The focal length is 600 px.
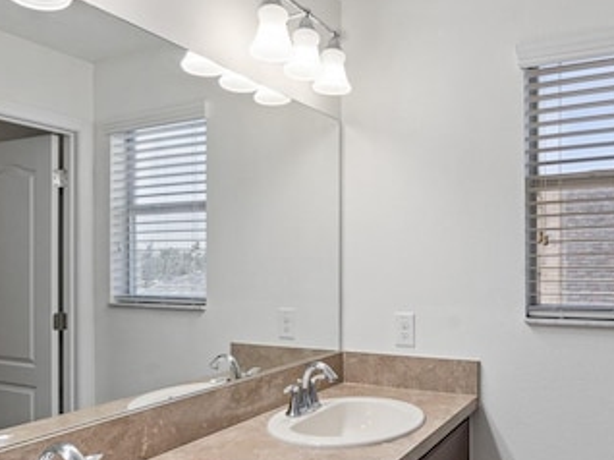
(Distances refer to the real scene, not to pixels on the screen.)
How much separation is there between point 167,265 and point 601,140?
1389 mm

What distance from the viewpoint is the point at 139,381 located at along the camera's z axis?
1.58 metres

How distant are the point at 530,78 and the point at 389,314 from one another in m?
0.97

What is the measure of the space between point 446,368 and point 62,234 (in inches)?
51.5

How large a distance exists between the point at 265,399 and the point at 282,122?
936 mm

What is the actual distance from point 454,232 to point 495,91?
0.51 metres

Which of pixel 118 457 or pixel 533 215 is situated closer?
pixel 118 457

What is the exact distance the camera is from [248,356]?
1.94 metres

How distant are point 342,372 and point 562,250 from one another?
93cm

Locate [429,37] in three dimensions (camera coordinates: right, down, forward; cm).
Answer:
(45, -70, 216)

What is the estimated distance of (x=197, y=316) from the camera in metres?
1.79

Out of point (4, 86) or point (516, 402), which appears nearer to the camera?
point (4, 86)

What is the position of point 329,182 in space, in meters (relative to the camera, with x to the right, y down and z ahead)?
(0.09, -0.18, 2.29)

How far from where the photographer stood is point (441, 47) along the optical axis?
2130mm

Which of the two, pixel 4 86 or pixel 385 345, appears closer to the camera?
pixel 4 86

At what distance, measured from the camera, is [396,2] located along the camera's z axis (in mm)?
2230

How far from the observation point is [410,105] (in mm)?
2186

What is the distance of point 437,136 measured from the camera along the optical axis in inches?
83.5

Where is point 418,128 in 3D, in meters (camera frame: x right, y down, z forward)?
(0.41, -0.37, 2.16)

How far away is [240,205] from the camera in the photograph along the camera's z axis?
1.98 meters

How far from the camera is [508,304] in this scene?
6.46 ft
